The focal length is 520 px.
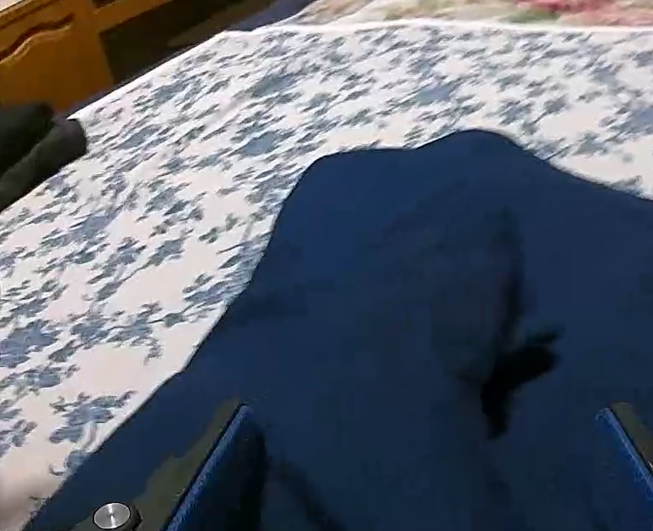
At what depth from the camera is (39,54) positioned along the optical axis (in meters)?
1.17

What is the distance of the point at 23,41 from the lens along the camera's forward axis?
1.13 meters

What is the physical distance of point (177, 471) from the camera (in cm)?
9.4

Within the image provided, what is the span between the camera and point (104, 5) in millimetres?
1322

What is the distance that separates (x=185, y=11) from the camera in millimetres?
1626
